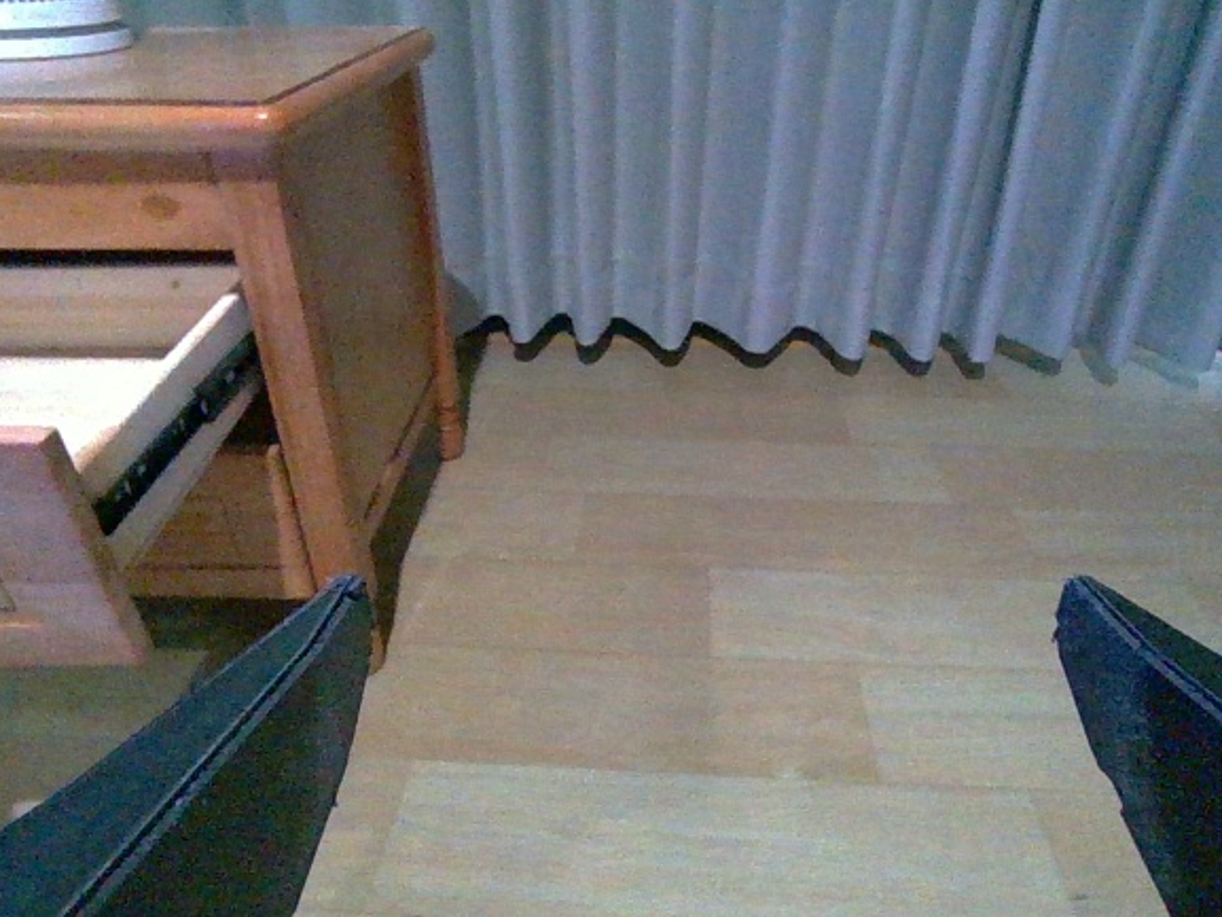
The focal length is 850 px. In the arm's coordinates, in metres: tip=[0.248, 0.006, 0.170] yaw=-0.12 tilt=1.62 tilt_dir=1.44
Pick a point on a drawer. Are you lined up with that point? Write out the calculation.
Drawer: at (70, 473)
Where the gripper would land if lowered straight down: below the image
Gap right in the image ≈ -0.269 m
Gap up in the image ≈ 0.246 m
Image right, in the arm's axes = (cos(yaw), sin(yaw)) = (cos(-0.12), sin(-0.12)) = (0.993, -0.120)
Image up, in the arm's axes = (-sin(yaw), cos(yaw)) = (0.120, 0.993)
Move = gap right × image right + gap up × image up = -0.269 × (0.993, -0.120) + 0.246 × (0.120, 0.993) = (-0.238, 0.277) m
Target = tip + move = (0.248, 0.006) + (-0.238, 0.277) = (0.010, 0.283) m
Distance to move = √((-0.238)² + 0.277²) = 0.365 m
Lined up (within 0.02 m)? 0.365 ≥ 0.02, so no
